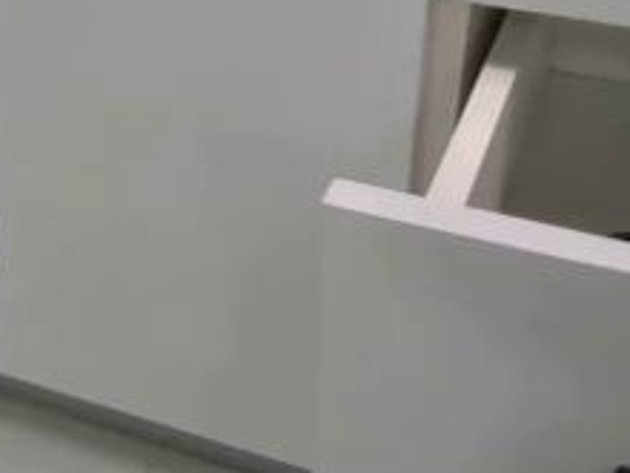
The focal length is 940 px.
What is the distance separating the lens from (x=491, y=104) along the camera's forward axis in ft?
1.574

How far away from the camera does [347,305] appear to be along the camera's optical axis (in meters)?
0.378

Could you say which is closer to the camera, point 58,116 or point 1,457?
point 58,116

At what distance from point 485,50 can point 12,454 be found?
0.574 metres

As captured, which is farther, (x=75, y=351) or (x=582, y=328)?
(x=75, y=351)

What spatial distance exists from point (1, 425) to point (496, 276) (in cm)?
65.7

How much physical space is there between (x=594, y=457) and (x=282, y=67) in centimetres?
27.5

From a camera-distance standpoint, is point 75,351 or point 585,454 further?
point 75,351

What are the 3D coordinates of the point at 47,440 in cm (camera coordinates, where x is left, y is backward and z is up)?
(25.0, -85.8, -19.0)

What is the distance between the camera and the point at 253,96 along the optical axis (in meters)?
0.555

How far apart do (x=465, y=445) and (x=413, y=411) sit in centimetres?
2.7

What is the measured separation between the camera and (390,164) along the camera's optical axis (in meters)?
0.553

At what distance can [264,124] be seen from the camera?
565 mm

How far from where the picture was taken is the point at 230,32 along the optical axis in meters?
0.536

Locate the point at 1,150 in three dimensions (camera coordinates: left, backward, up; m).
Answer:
(0.216, -0.643, 0.058)

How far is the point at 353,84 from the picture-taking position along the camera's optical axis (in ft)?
1.739

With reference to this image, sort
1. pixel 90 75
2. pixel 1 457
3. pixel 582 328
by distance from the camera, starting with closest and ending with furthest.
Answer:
pixel 582 328
pixel 90 75
pixel 1 457

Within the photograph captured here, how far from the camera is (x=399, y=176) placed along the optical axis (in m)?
0.555

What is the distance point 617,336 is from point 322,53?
0.251 m

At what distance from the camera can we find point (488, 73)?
0.498 m

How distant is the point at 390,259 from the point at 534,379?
0.248ft

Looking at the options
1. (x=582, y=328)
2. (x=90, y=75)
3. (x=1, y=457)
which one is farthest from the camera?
(x=1, y=457)

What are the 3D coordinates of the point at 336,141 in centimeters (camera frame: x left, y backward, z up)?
(-1.2, -55.6, 5.4)
